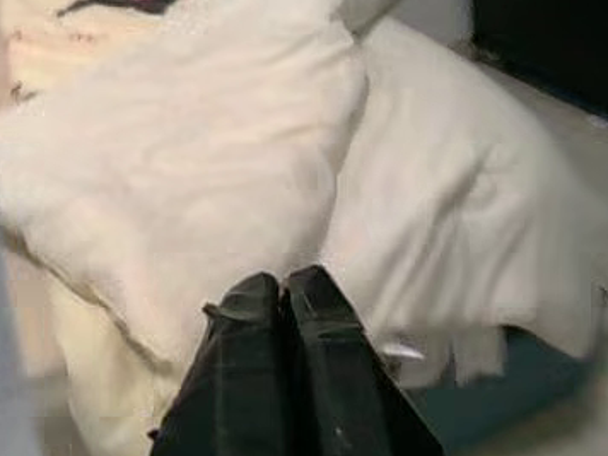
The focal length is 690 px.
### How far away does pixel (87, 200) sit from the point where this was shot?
23.1 inches

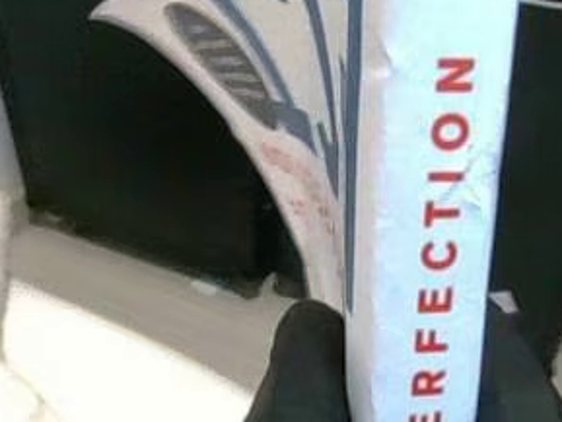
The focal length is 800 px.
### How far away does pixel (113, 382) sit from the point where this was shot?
23.2 inches

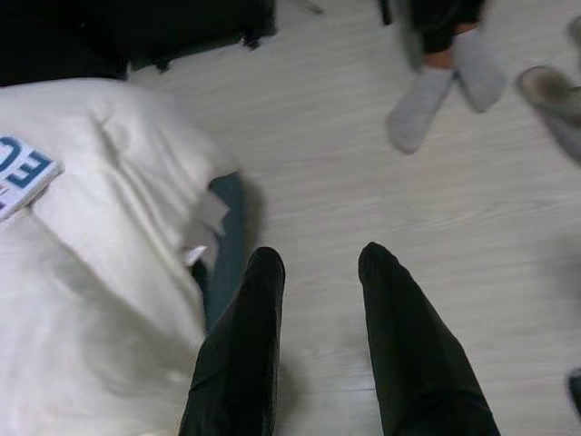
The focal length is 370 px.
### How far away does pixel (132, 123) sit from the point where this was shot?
20.4 inches

